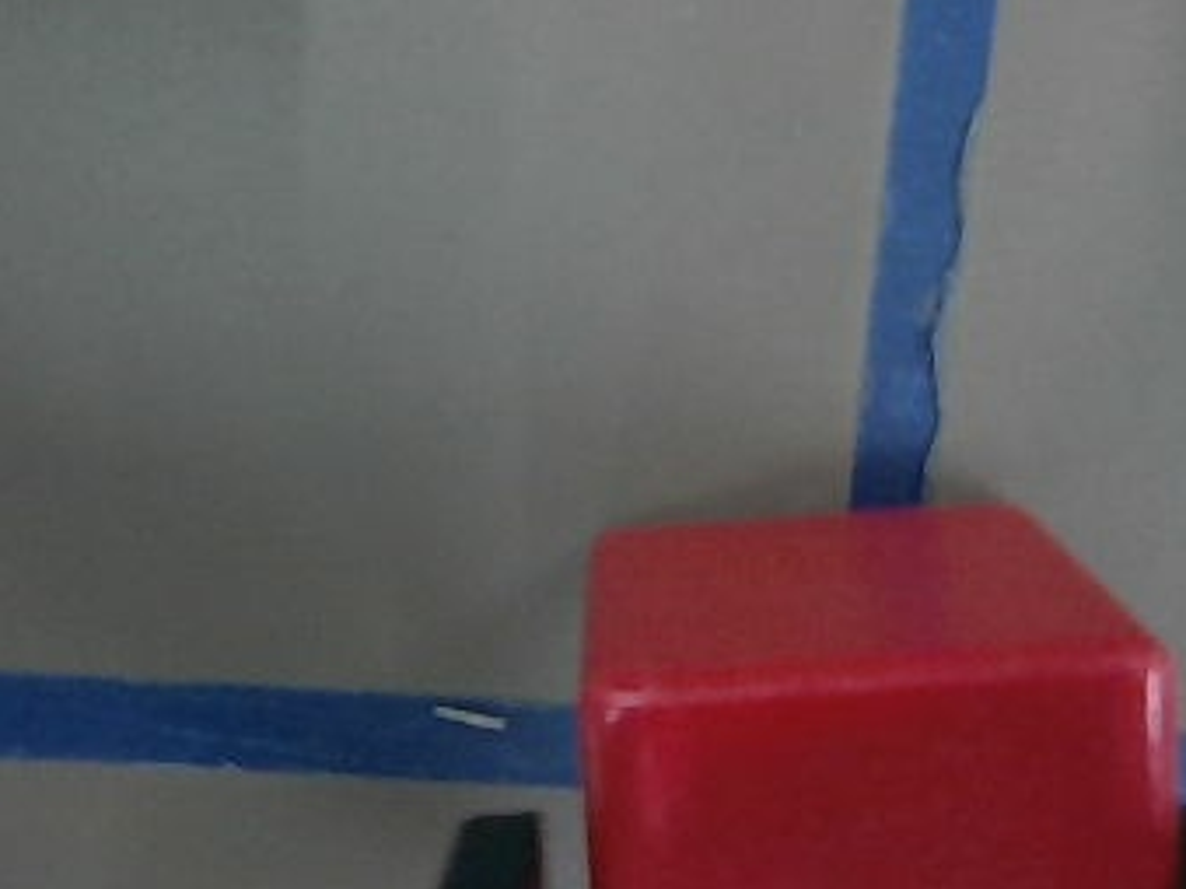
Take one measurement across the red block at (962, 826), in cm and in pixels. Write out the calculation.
Actual size ~ 4.9 cm
Opposite edges: (593, 826), (1173, 826)
Size in the image = 1173 - 593 = 580 px
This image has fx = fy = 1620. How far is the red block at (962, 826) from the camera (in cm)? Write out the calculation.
Distance = focal length * actual size / size in the image = 1620 * 4.9 / 580 = 13.7 cm
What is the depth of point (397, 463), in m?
0.177
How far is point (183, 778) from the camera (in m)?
0.180
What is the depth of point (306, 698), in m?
0.180
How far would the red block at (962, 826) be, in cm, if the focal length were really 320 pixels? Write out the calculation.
Distance = focal length * actual size / size in the image = 320 * 4.9 / 580 = 2.7 cm
